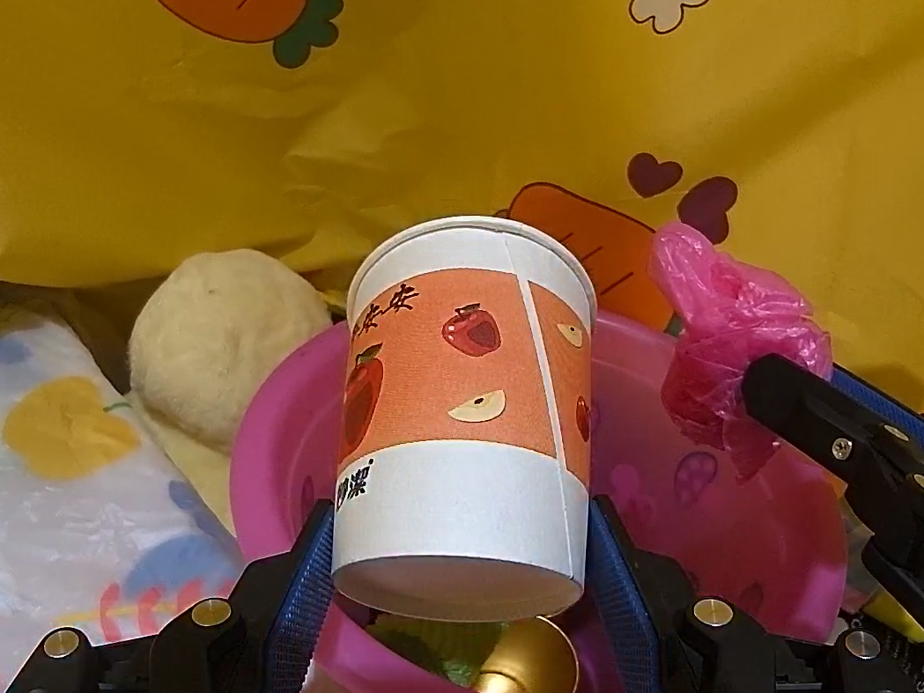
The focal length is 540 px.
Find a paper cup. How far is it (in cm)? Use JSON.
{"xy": [467, 395], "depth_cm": 10.3}
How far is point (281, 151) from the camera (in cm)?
39.6
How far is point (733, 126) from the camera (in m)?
0.282
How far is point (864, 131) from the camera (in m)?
0.238
